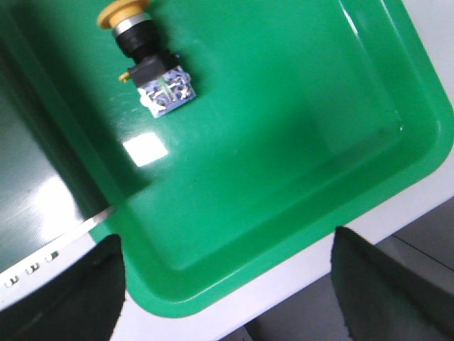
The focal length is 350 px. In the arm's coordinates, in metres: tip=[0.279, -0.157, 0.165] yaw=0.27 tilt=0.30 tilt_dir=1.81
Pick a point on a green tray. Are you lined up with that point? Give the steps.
Green tray: at (320, 113)
Spot straight below the gripper: (229, 191)
Error right in the picture ≈ 0.071 m
Error up in the picture ≈ 0.059 m
Picture right, in the arm's axes = (cos(yaw), sin(yaw)) = (cos(0.27), sin(0.27)) = (0.964, 0.267)
Picture up, in the arm's axes = (-sin(yaw), cos(yaw)) = (-0.267, 0.964)
Move = error right * picture right + error up * picture up = 0.071 * (0.964, 0.267) + 0.059 * (-0.267, 0.964) = (0.053, 0.076) m
Target = tip + move = (0.279, -0.157) + (0.053, 0.076) = (0.332, -0.081) m
Length of the move = sqrt(0.053^2 + 0.076^2) = 0.093 m
Lined up (within 0.02 m)? 0.093 >= 0.02, so no
